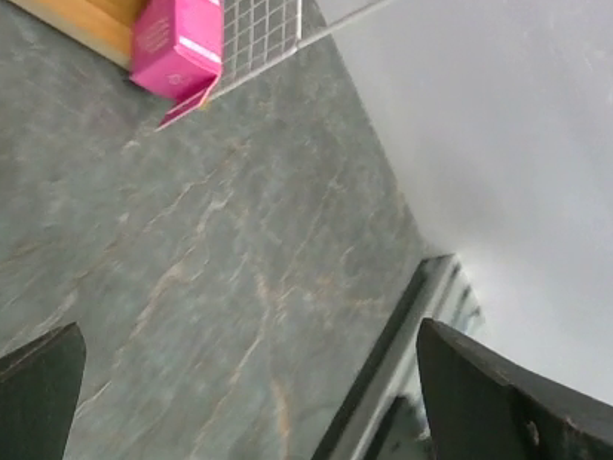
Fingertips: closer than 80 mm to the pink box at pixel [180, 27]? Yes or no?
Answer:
No.
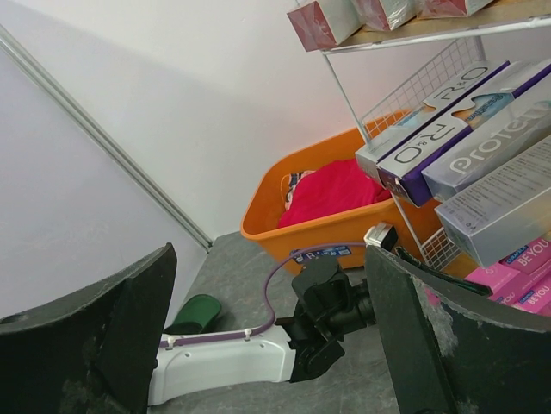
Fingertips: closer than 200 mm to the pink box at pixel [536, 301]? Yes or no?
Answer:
No.
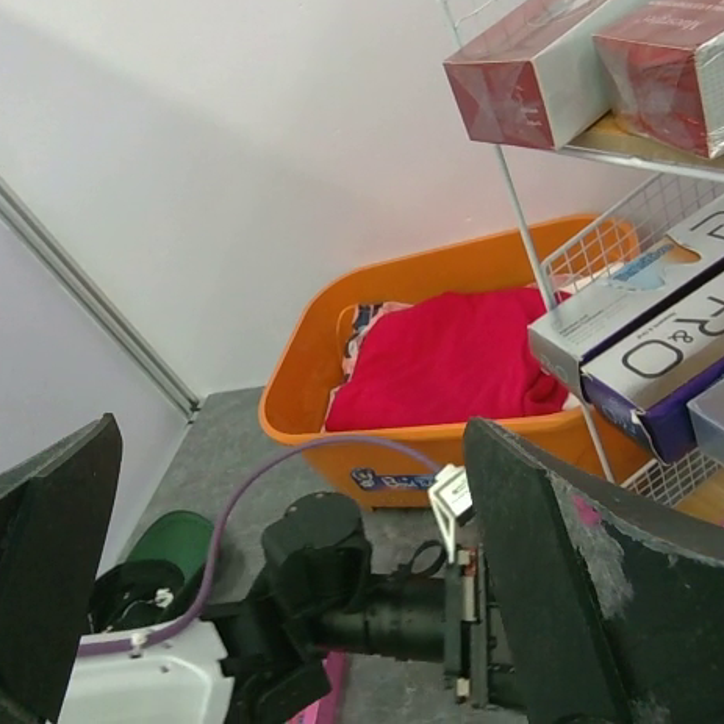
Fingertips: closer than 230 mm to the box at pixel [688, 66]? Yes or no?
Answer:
Yes.
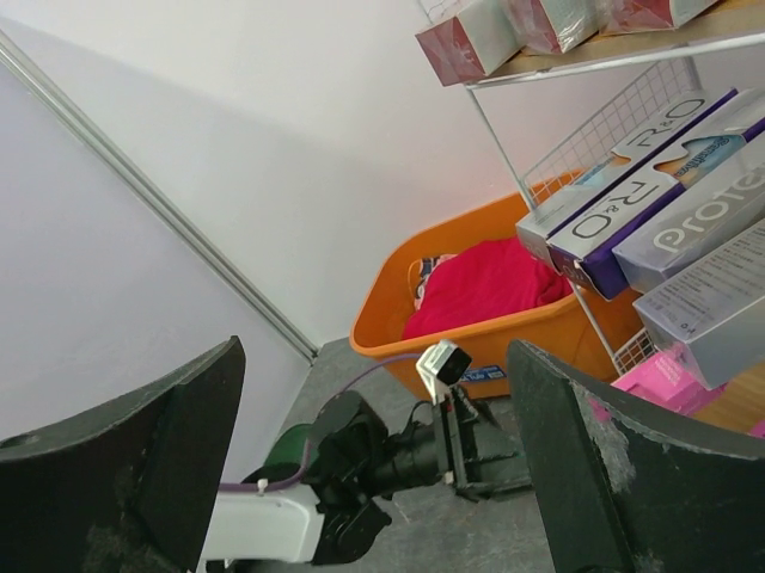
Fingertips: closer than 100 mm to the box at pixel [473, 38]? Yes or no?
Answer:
No.
